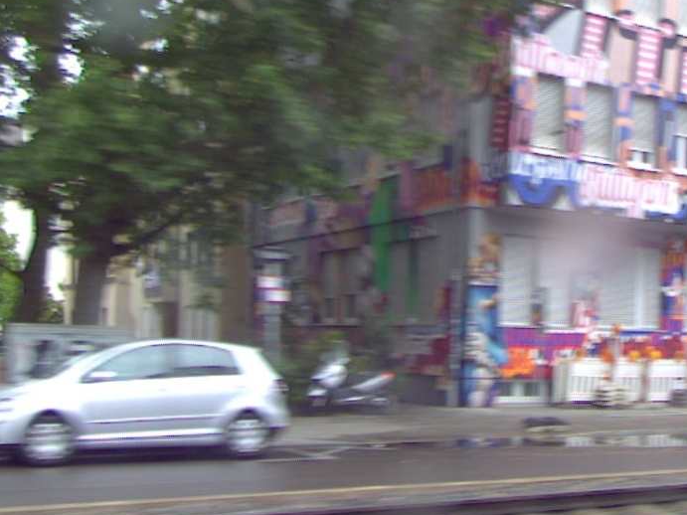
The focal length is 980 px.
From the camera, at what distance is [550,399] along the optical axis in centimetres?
2240

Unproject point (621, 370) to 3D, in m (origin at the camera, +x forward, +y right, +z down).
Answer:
(23.24, 6.77, 2.63)

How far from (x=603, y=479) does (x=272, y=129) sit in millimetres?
7944

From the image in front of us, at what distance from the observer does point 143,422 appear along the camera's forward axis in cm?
1257

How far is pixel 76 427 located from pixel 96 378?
644 mm

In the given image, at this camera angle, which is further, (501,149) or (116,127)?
(501,149)

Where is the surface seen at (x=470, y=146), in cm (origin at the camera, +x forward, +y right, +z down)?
(2207, 287, -237)

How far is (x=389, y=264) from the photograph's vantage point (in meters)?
25.4

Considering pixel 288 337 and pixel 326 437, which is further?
pixel 288 337

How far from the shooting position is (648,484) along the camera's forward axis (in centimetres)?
915

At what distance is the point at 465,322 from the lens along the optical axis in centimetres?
2197

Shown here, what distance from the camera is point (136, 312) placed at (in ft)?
148

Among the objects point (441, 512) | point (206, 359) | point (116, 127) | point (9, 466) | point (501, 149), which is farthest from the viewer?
point (501, 149)

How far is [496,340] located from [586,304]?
276 cm

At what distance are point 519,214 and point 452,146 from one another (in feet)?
7.05

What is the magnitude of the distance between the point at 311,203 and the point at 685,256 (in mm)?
10650

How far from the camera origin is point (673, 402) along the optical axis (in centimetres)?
2226

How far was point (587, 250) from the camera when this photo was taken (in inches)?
928

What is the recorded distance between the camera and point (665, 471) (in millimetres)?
10489

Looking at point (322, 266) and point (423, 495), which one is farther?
point (322, 266)

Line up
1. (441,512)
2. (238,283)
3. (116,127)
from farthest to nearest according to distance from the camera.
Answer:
(238,283)
(116,127)
(441,512)

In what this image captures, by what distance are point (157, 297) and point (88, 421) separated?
30.6 metres

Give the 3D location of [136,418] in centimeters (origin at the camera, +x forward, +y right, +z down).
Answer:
(1254, -263, 198)
